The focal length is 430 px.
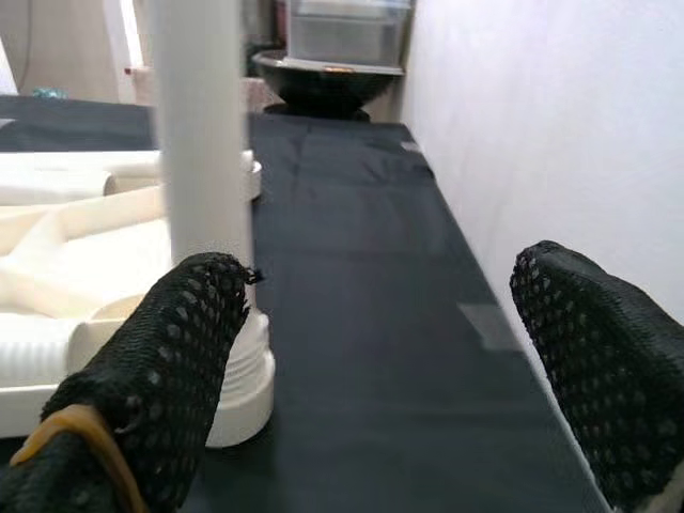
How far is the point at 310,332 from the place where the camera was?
33.2 cm

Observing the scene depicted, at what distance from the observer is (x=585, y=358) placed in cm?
7.3

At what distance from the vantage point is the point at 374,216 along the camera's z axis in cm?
51.5

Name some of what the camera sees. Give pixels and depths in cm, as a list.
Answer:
- upright leg (198,127): 15.6 cm

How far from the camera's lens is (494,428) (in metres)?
0.270

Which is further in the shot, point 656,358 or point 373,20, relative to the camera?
point 373,20

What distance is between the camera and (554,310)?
82 millimetres

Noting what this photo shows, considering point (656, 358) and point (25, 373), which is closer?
point (656, 358)

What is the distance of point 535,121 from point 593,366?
0.353 metres

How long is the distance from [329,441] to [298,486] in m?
0.032

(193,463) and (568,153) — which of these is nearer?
(193,463)

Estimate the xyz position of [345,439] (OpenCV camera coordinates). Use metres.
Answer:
(0.002, 0.109, 0.254)

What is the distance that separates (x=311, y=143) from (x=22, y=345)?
0.581m

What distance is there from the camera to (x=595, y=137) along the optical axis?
0.294 meters

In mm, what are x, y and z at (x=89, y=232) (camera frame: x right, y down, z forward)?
(-239, -19, 411)

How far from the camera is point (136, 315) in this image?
0.227 ft

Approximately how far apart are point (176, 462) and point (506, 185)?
0.408 metres

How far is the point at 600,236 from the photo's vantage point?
28.2 centimetres
